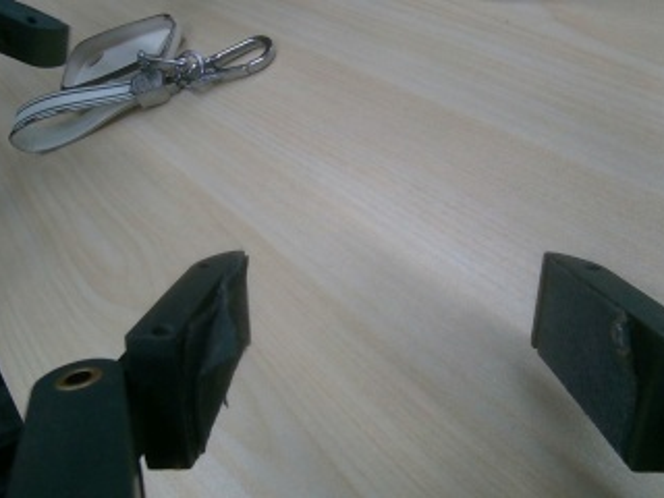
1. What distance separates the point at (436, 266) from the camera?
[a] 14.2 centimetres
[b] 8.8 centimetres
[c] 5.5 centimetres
a
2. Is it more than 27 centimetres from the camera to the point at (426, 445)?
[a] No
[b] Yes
a
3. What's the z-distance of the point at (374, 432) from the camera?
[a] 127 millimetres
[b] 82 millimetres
a
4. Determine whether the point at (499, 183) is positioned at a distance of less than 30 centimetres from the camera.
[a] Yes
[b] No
a
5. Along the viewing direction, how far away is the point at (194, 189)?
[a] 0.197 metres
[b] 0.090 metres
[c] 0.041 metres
a
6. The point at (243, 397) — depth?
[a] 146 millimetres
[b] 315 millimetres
a
